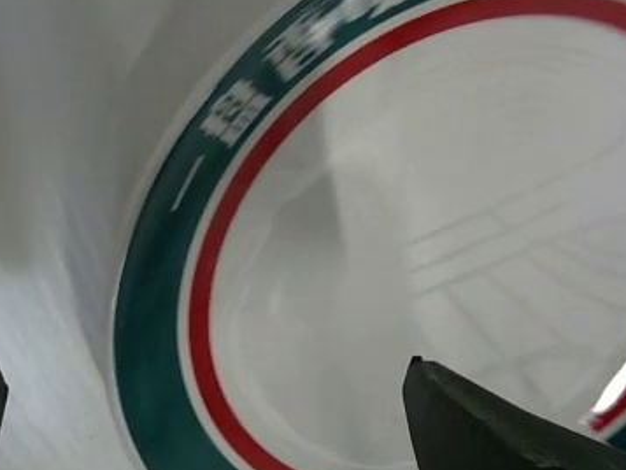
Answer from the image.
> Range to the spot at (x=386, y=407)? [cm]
Looks like 20.6cm.
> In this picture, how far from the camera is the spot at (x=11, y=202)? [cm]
That's 15.0cm.
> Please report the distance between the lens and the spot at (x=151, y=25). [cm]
It's 14.4cm away.
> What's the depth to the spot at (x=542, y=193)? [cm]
About 18.9cm from the camera.
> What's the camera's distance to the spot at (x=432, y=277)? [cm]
The camera is 19.0cm from the spot at (x=432, y=277).
